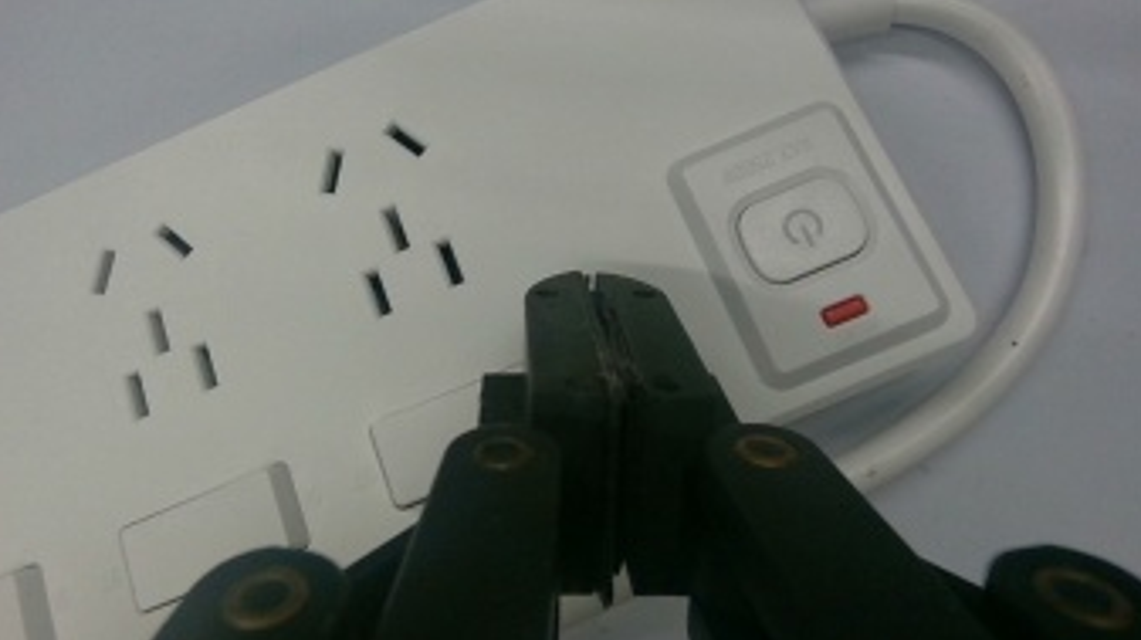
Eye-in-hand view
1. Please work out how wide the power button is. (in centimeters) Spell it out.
two centimetres
